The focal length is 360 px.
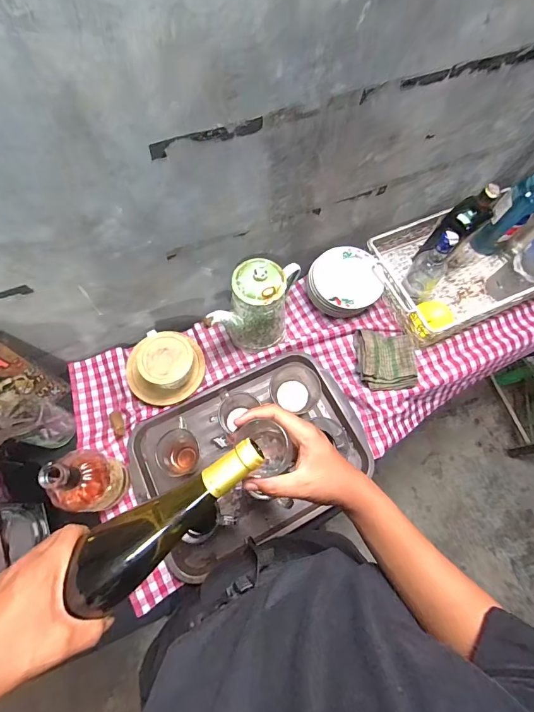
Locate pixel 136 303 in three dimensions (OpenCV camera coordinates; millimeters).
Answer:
(-247, -99, 675)

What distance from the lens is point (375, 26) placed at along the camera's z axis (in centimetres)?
40.3

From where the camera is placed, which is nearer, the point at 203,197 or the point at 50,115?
the point at 50,115

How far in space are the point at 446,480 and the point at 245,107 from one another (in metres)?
1.50

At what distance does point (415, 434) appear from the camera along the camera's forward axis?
1497mm

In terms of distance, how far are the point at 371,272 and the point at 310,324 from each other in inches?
6.77

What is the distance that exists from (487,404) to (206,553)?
4.694 ft

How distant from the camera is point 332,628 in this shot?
0.29 metres

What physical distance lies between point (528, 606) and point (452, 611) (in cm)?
137.4

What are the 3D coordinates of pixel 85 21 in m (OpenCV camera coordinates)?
(-0.155, -0.285, 0.298)

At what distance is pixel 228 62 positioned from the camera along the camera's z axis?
0.37 m

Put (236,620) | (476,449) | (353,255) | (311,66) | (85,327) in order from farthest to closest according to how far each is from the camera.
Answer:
(476,449), (353,255), (85,327), (311,66), (236,620)

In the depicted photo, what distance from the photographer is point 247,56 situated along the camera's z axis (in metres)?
0.37

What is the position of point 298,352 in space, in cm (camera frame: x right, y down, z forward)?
(6.8, -0.9, 76.2)

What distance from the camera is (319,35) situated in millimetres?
387

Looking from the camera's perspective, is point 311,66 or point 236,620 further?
point 311,66

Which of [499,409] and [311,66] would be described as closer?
[311,66]

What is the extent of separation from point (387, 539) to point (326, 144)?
529mm

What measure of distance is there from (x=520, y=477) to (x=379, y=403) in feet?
3.80

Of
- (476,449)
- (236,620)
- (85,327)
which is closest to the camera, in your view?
(236,620)

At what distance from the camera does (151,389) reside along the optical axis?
719mm

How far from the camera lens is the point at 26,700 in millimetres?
1121

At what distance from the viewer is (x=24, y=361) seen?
0.63m
